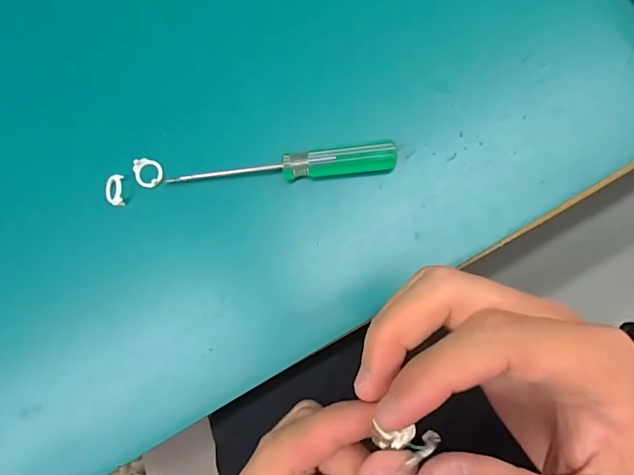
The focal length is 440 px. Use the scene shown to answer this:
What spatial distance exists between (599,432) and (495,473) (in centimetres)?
3.9

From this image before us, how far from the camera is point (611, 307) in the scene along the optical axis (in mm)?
960

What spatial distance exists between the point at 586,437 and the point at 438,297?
0.064m

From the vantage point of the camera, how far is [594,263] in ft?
3.182

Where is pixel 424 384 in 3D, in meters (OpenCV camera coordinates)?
(0.033, 0.045, 0.134)

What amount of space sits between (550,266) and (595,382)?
97.5 centimetres

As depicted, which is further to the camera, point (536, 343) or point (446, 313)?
point (446, 313)

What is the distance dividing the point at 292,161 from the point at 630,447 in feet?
0.561

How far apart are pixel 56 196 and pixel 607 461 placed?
1.160 feet

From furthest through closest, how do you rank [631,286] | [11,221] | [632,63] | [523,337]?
[631,286], [11,221], [632,63], [523,337]

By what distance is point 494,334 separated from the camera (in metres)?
0.132

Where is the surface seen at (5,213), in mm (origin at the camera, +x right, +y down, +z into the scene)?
(-206, -16, 292)

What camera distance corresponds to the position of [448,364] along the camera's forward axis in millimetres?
133

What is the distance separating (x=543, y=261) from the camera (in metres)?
1.007

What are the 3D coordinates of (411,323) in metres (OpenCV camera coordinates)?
(0.033, 0.030, 0.155)

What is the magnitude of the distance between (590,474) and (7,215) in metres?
0.342

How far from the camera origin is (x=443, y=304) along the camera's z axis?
0.509ft

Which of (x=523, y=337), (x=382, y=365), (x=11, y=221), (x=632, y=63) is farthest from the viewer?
(x=11, y=221)

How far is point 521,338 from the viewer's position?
0.432 ft

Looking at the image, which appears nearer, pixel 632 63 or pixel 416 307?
pixel 416 307

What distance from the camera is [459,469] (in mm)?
135

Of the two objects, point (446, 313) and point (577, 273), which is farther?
point (577, 273)

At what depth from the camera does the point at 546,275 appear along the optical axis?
100.8 centimetres
